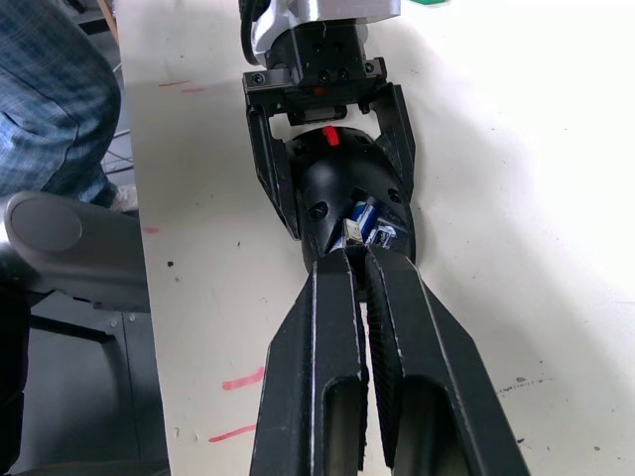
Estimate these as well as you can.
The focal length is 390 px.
Q: In this image, which is closer: the spot at [228, 436] or the spot at [374, 182]? Answer in a sentence.
A: I'd say the spot at [228, 436].
Q: For my depth test, please say which of the spot at [152, 196] and the blue battery at [367, 220] is the farther object. Tell me briefly.
A: Farther: the spot at [152, 196]
Q: How far away from the viewer does the spot at [96, 197] sit, in centimeters? Answer in a sentence.
A: I'd say 79.3 centimeters.
Q: Say how far the spot at [96, 197] is from the blue battery at [367, 220]. Answer in centimeters. Tell me briefly.
A: Somewhere around 77.2 centimeters.
Q: Depth of the spot at [360, 42] from the viewer, in centimeters? Answer in a sentence.
A: That's 19.8 centimeters.
Q: What distance is the spot at [188, 100] from the camera at, in centimeters? Answer in a sentence.
A: I'd say 26.1 centimeters.
